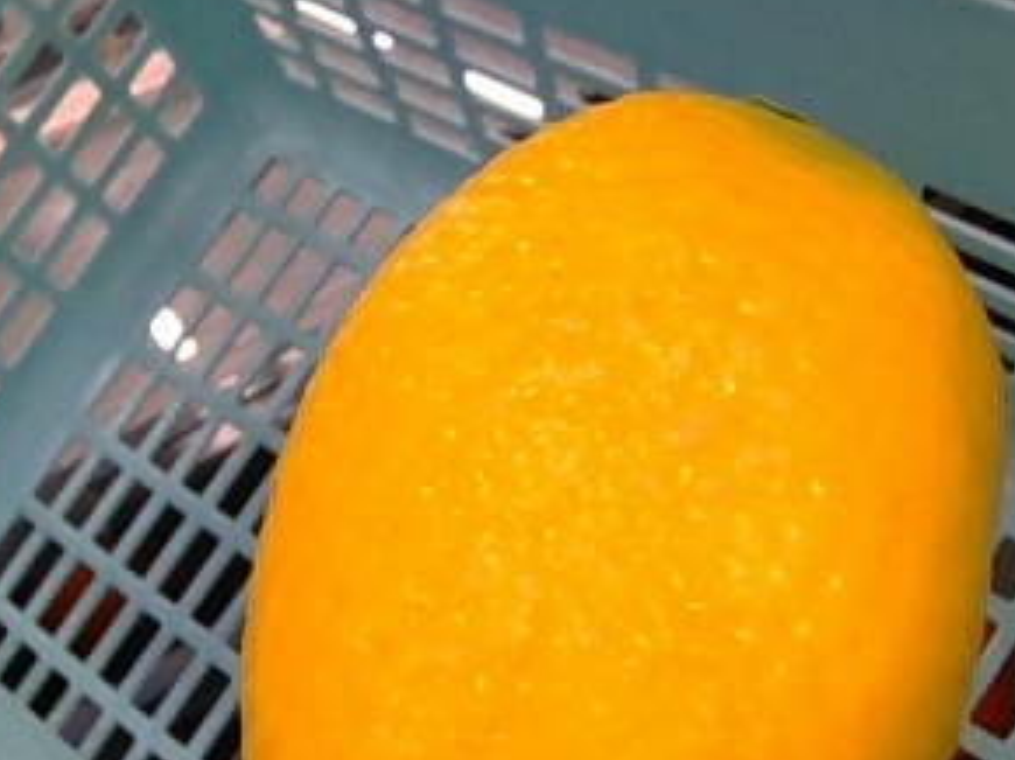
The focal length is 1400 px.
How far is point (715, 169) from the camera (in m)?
0.086
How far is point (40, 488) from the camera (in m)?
0.432
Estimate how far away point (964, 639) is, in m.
0.079
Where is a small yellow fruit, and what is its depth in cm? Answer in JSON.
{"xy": [614, 625], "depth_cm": 7.2}
